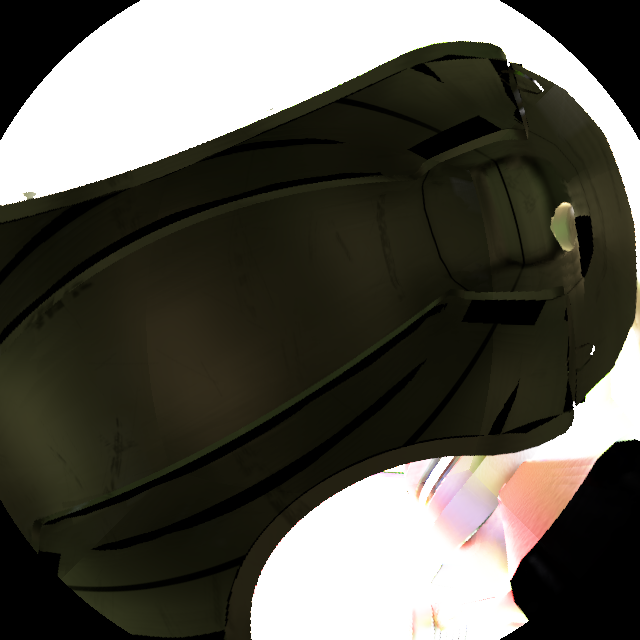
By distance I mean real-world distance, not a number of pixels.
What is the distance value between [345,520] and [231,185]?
49.8cm

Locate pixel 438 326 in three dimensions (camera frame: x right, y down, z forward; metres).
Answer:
(0.019, 0.001, 0.032)

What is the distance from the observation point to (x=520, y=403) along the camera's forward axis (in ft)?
0.040

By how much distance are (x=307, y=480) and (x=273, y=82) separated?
108.28 inches

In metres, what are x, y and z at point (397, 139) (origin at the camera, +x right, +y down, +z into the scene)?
(0.010, -0.023, 0.020)

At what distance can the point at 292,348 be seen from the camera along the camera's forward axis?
2.7cm

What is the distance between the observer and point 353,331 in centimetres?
3.1

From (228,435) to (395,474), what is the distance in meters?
0.326

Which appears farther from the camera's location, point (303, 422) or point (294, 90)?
point (294, 90)

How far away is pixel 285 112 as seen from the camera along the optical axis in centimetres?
1.2

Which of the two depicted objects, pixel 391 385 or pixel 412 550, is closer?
pixel 391 385

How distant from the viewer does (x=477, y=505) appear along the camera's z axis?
0.029 m

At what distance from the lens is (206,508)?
1.3 cm

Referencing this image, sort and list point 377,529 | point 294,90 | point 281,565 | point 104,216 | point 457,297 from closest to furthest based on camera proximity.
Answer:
1. point 104,216
2. point 457,297
3. point 281,565
4. point 377,529
5. point 294,90

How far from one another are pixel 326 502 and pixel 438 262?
42.9cm

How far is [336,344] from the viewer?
0.096 feet

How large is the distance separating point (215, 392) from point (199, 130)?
282.3 centimetres

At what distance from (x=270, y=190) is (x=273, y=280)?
0.43 inches

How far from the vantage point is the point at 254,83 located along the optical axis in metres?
1.209

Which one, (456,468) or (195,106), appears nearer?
(456,468)

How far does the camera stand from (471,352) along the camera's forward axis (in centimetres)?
2.3

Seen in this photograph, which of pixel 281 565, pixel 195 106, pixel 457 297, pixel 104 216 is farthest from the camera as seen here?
pixel 195 106

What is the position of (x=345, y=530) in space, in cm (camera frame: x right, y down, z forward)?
(5.0, 41.3, 29.2)
